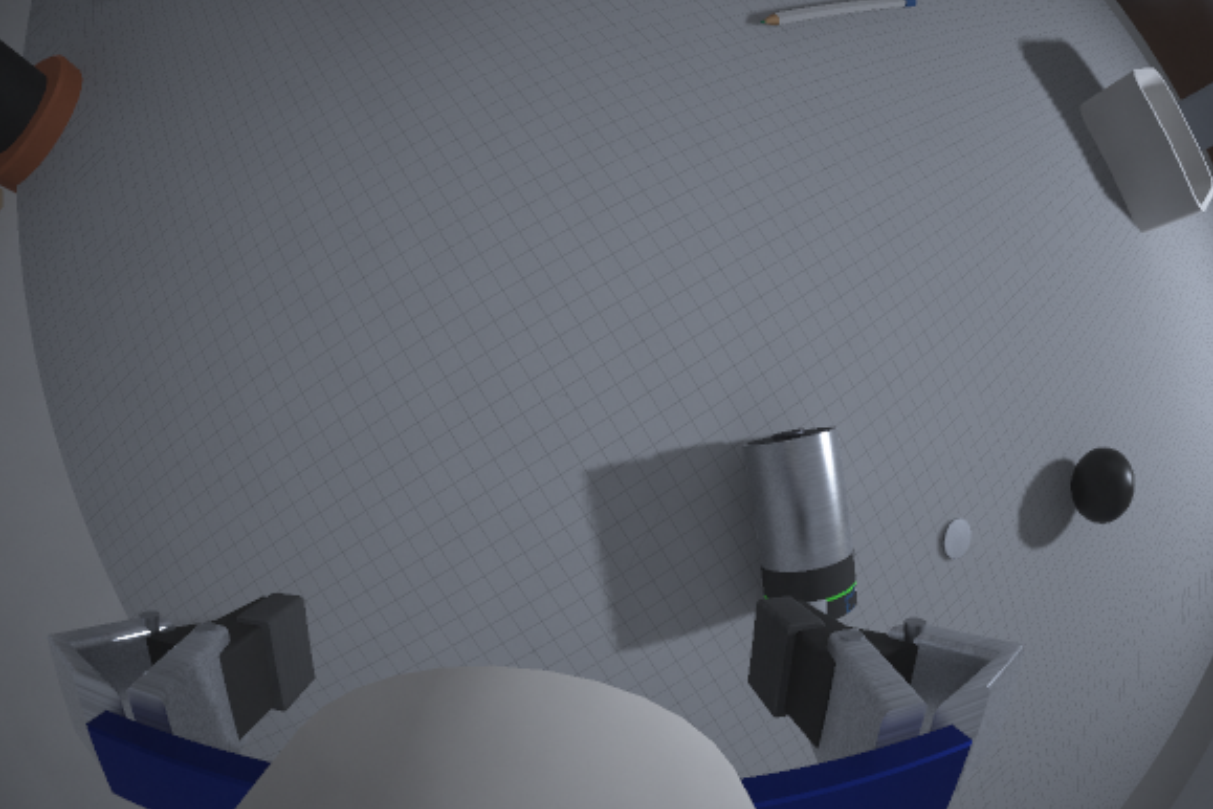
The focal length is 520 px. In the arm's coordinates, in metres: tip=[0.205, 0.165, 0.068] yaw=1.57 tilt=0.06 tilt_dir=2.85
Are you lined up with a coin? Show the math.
Coin: at (956, 537)
Where the gripper would land: (532, 575)
Gap right in the image ≈ 0.181 m
Gap up in the image ≈ 0.003 m
Image right, in the arm's axes = (cos(yaw), sin(yaw)) = (cos(1.57), sin(1.57)) = (0.001, 1.000)
Image up, in the arm's axes = (-sin(yaw), cos(yaw)) = (-1.000, 0.001)
Move = gap right × image right + gap up × image up = 0.181 × (0.001, 1.000) + 0.003 × (-1.000, 0.001) = (-0.003, 0.181) m
Goal = tip + move = (0.205, 0.165) + (-0.003, 0.181) = (0.202, 0.346) m
Distance to move = √((-0.003)² + 0.181²) = 0.181 m
Lined up (within 0.02 m)? 0.181 ≥ 0.02, so no
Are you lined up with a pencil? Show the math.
Pencil: at (839, 9)
Where the gripper would land: (532, 575)
Gap right in the image ≈ 0.153 m
Gap up in the image ≈ 0.268 m
Image right, in the arm's axes = (cos(yaw), sin(yaw)) = (cos(1.57), sin(1.57)) = (0.001, 1.000)
Image up, in the arm's axes = (-sin(yaw), cos(yaw)) = (-1.000, 0.001)
Move = gap right × image right + gap up × image up = 0.153 × (0.001, 1.000) + 0.268 × (-1.000, 0.001) = (-0.268, 0.153) m
Goal = tip + move = (0.205, 0.165) + (-0.268, 0.153) = (-0.063, 0.318) m
Distance to move = √((-0.268)² + 0.153²) = 0.309 m
Lined up (within 0.02 m)? 0.309 ≥ 0.02, so no
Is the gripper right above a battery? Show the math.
Battery: at (803, 518)
Where the gripper would land: (532, 575)
Gap right in the image ≈ 0.083 m
Gap up in the image ≈ 0.022 m
Image right, in the arm's axes = (cos(yaw), sin(yaw)) = (cos(1.57), sin(1.57)) = (0.001, 1.000)
Image up, in the arm's axes = (-sin(yaw), cos(yaw)) = (-1.000, 0.001)
Move = gap right × image right + gap up × image up = 0.083 × (0.001, 1.000) + 0.022 × (-1.000, 0.001) = (-0.022, 0.083) m
Goal = tip + move = (0.205, 0.165) + (-0.022, 0.083) = (0.183, 0.248) m
Distance to move = √((-0.022)² + 0.083²) = 0.086 m
Lined up (within 0.02 m)? 0.086 ≥ 0.02, so no
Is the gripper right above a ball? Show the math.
Ball: at (1103, 485)
Where the gripper would land: (532, 575)
Gap right in the image ≈ 0.272 m
Gap up in the image ≈ 0.022 m
Image right, in the arm's axes = (cos(yaw), sin(yaw)) = (cos(1.57), sin(1.57)) = (0.001, 1.000)
Image up, in the arm's axes = (-sin(yaw), cos(yaw)) = (-1.000, 0.001)
Move = gap right × image right + gap up × image up = 0.272 × (0.001, 1.000) + 0.022 × (-1.000, 0.001) = (-0.022, 0.272) m
Goal = tip + move = (0.205, 0.165) + (-0.022, 0.272) = (0.183, 0.437) m
Distance to move = √((-0.022)² + 0.272²) = 0.273 m
Lined up (within 0.02 m)? 0.273 ≥ 0.02, so no
